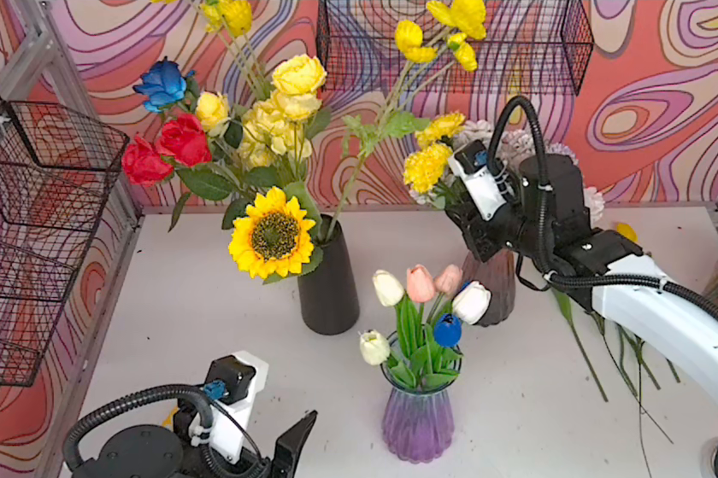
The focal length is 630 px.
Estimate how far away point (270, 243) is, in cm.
66.6
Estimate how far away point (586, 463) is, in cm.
90.3
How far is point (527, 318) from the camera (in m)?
1.055
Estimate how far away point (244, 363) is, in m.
0.534
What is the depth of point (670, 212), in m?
1.238
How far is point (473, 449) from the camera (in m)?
0.916
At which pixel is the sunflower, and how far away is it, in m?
(270, 241), 0.667 m
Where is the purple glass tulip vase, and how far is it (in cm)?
(416, 429), 96.5 cm
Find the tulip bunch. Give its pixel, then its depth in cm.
(430, 311), 77.9 cm
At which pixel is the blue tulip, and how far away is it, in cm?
(450, 328), 67.8 cm
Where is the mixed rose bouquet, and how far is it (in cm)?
(203, 149), 69.5 cm
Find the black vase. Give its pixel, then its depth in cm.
(325, 307), 103.2 cm
